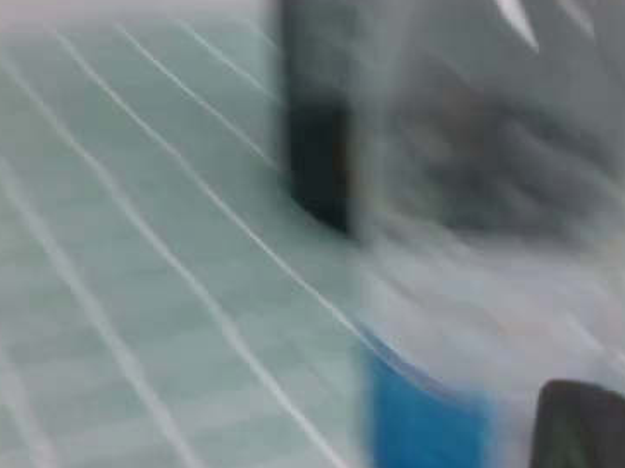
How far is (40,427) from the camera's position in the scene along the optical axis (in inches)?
14.55

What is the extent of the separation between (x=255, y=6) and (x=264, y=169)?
28.6cm

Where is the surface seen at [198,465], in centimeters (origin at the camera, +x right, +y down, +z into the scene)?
(-3.9, 8.1, 35.9)

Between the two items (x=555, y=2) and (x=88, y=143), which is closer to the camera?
(x=555, y=2)

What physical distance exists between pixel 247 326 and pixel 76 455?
10.0 cm

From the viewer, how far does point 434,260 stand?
232mm

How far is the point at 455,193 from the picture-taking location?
227mm

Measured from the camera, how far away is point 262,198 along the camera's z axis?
0.530 m

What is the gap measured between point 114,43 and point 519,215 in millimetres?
538

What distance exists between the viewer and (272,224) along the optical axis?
50.7 centimetres

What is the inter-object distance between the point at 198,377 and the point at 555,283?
199 millimetres

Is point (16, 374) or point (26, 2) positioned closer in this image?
point (16, 374)

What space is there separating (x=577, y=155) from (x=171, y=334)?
0.237m

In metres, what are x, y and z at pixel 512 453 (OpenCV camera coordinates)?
(0.046, 0.051, 0.247)

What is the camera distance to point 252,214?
515 millimetres

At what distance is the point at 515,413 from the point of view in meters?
0.242

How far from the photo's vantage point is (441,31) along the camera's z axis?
0.218m

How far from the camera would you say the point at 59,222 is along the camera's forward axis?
49.8cm

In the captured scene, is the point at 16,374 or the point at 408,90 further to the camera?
the point at 16,374

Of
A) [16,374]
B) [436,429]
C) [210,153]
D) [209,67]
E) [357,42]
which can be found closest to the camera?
[436,429]

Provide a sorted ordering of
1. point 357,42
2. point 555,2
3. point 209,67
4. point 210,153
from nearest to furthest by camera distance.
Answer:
point 555,2 < point 357,42 < point 210,153 < point 209,67

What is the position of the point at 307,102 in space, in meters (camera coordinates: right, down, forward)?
(-0.003, -0.066, 0.520)

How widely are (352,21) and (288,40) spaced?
42 millimetres
